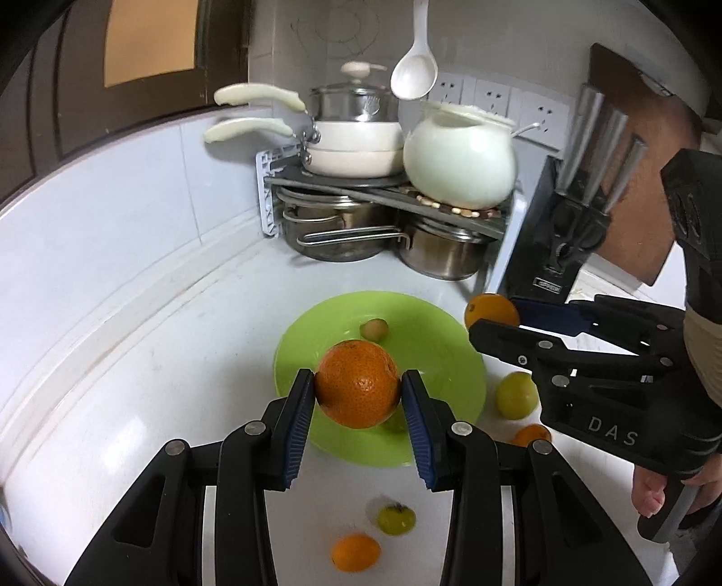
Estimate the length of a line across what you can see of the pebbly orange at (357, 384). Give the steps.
Physical span ≈ 4.0 cm
Opposite edges: (357, 340), (357, 429)
Span in the image = 429 - 340 = 89 px
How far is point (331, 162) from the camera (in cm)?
35.7
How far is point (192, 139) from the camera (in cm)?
28.9
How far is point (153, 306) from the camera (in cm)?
32.5
